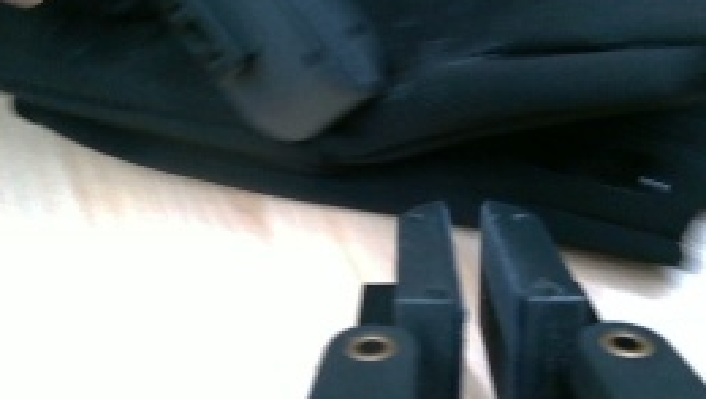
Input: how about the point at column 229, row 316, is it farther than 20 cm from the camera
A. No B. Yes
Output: A
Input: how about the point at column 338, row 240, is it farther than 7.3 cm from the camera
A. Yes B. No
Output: A
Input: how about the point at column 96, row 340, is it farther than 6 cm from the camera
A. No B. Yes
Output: B
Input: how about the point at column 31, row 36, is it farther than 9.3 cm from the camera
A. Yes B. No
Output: A
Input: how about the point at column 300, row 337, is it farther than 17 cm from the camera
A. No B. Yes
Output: A
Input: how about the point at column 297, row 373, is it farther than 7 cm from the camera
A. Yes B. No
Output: A
